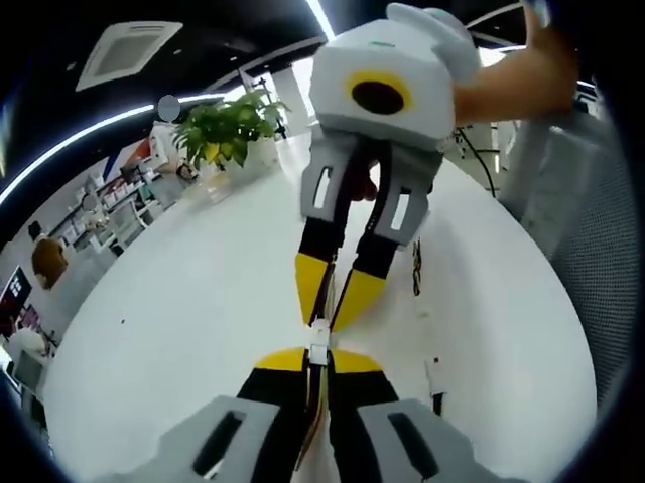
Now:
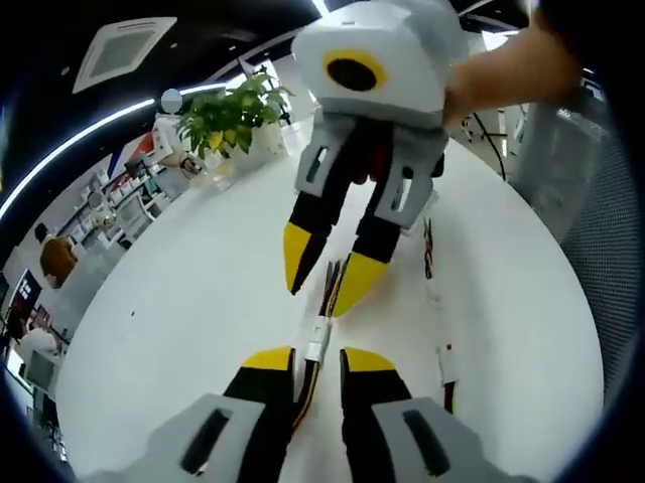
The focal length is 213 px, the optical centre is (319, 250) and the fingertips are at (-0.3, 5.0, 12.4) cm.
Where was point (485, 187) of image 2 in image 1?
[475, 204]
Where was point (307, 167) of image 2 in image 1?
[312, 189]
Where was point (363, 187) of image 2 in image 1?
[360, 204]
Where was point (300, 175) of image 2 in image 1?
[305, 197]
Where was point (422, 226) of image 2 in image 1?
[413, 243]
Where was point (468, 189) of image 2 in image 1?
[458, 205]
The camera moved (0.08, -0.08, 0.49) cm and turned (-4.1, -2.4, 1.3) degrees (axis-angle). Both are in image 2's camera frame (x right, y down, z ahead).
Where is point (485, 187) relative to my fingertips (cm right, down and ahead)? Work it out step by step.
Match in image 1: (475, 204)
Lens distortion: too large to triangulate
Estimated depth ≈ 20.3 cm
Right of the camera ≈ 21.4 cm
Down from the camera ≈ -8.1 cm
From the fingertips = (right, down, depth) − fingertips = (21.4, -8.1, 20.3) − (-0.3, 5.0, 12.4) = (21.7, -13.1, 7.9) cm
Is that point where the fingertips would close? no
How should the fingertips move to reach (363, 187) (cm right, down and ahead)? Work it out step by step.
Match in image 1: (360, 204)
Lens distortion: small
Corrected for the turn = (360, 204) rotated by (4.1, 2.4, -1.3) degrees = (369, 186)
Parallax in x = 369 − 363 = 6 px, too small to triangulate
Estimated depth ≈ 29.0 cm
Right of the camera ≈ 6.3 cm
Down from the camera ≈ -8.9 cm
From the fingertips = (right, down, depth) − fingertips = (6.3, -8.9, 29.0) − (-0.3, 5.0, 12.4) = (6.6, -13.9, 16.6) cm
Is that point where the fingertips would close? no
